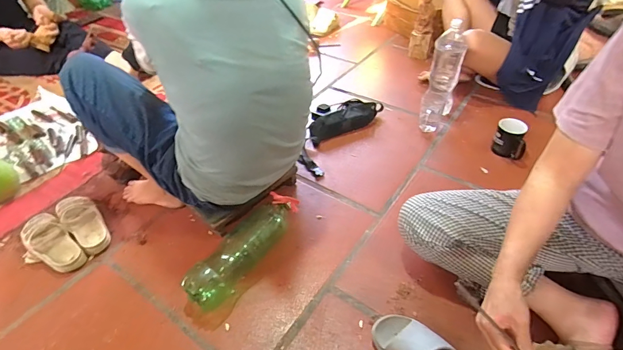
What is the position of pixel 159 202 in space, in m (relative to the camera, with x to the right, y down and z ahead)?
(-0.434, 0.078, 1.032)

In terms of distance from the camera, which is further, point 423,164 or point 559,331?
point 423,164

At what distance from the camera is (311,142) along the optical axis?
1.250 m

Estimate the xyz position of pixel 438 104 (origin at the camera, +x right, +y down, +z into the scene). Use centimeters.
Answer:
(42.7, -23.9, 121.7)

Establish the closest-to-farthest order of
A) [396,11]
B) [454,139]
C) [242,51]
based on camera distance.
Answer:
1. [242,51]
2. [454,139]
3. [396,11]

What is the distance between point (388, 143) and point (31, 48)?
1.546 meters

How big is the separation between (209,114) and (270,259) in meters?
0.395

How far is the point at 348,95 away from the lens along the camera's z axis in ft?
4.889

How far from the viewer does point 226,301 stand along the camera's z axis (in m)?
0.824

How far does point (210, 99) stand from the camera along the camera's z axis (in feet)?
2.288

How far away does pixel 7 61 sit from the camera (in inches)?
62.75

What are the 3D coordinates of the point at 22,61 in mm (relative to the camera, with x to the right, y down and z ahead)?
(-1275, -504, 1596)

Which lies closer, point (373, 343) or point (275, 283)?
point (373, 343)

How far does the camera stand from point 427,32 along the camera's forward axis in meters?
1.600

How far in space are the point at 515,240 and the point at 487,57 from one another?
0.911 meters

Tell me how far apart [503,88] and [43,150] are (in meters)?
1.666

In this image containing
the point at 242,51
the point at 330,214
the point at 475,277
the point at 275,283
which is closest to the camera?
the point at 242,51

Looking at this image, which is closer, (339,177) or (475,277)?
(475,277)

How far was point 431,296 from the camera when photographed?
2.674ft

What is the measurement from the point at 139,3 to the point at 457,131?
104.8 cm

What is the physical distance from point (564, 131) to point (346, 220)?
54.7cm

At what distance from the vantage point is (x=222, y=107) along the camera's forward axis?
71.4 centimetres

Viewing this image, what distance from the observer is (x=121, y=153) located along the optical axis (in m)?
0.954
